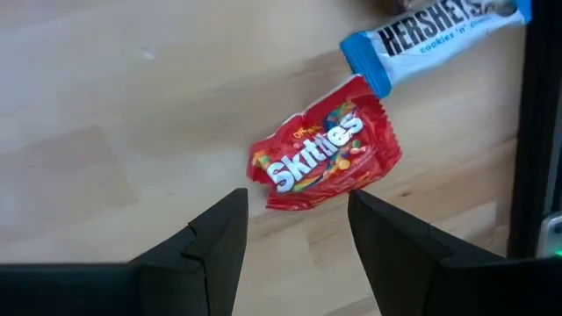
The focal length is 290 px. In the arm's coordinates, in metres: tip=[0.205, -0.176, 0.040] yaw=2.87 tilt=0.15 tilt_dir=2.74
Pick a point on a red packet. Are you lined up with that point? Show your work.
Red packet: at (330, 152)
Going straight down, the gripper lands at: (294, 175)
Error right in the picture ≈ 0.018 m
Error up in the picture ≈ 0.008 m
Picture right, in the arm's axes = (cos(yaw), sin(yaw)) = (cos(2.87), sin(2.87)) = (-0.963, 0.268)
Picture up, in the arm's axes = (-sin(yaw), cos(yaw)) = (-0.268, -0.963)
Move = error right × picture right + error up × picture up = 0.018 × (-0.963, 0.268) + 0.008 × (-0.268, -0.963) = (-0.019, -0.003) m
New position = tip + move = (0.205, -0.176) + (-0.019, -0.003) = (0.186, -0.179) m
Length of the move = √((-0.019)² + (-0.003)²) = 0.019 m
Lined up (within 0.02 m)? 0.019 < 0.02, so yes
